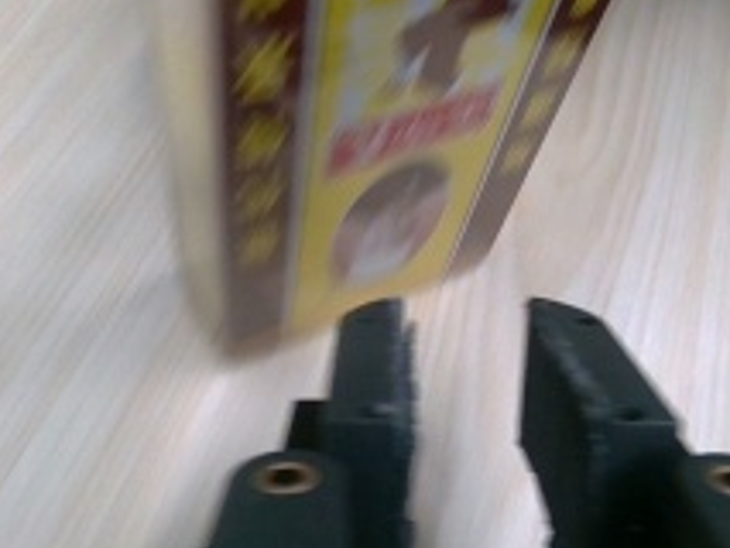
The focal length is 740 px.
Q: what depth is the surface at (224,268) at
Use cm. Digits only.
A: 11.7
Q: How far away from the viewer does the surface at (207,80) sit? Use cm. Digits only.
A: 8.8
Q: Where along the depth axis is the surface at (673,135), counting from the camera? Use cm. Digits only.
A: 19.2
Q: What distance separates the surface at (227,388) from the camera? Use cm. Digits only.
A: 13.6
Q: From this vantage point, how far off is the surface at (601,121)? Use cm. Digits only.
A: 19.0
Q: Is the surface at (392,323) less than 5 centimetres from the camera?
A: no
Q: Tell me how far it is between the surface at (601,121) and the surface at (224,268). Use cm. Digits only.
A: 11.7
Q: Need depth of the surface at (443,488) from the camera. Use cm. Digits only.
A: 13.2
